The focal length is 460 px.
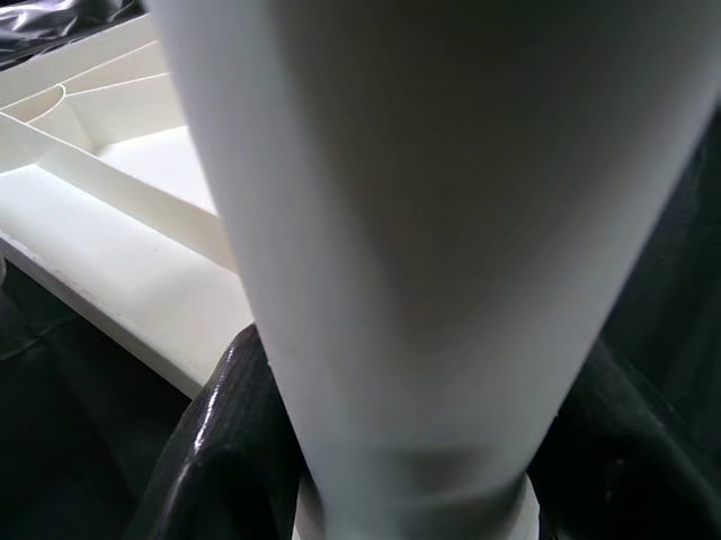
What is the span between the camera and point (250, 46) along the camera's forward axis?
0.04 meters

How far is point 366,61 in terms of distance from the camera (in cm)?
3.9

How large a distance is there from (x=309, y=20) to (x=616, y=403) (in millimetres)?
57

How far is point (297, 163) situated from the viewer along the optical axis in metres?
0.05

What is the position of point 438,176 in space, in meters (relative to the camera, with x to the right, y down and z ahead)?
(0.008, -0.009, 0.044)

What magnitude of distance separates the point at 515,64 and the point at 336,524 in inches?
2.56

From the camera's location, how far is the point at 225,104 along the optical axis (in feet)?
0.15

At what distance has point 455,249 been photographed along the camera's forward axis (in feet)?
0.16

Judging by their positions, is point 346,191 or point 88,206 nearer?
point 346,191

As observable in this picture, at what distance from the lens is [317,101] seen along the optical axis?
0.136ft

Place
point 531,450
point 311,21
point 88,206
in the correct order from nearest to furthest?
point 311,21
point 531,450
point 88,206

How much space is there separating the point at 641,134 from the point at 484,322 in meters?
0.03

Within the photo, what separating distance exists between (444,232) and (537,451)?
0.04m

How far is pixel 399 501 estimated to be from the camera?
0.06 meters

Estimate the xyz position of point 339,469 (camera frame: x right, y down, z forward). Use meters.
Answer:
(-0.003, 0.027, 0.061)

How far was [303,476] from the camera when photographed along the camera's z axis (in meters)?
0.07

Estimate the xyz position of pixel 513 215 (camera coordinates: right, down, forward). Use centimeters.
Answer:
(1.6, -0.5, 4.6)

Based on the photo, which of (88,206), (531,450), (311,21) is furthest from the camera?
(88,206)

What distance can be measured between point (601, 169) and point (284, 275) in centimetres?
3.6

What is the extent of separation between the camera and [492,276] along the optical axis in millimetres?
50

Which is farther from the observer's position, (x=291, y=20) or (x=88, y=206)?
(x=88, y=206)

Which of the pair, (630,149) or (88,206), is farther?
(88,206)
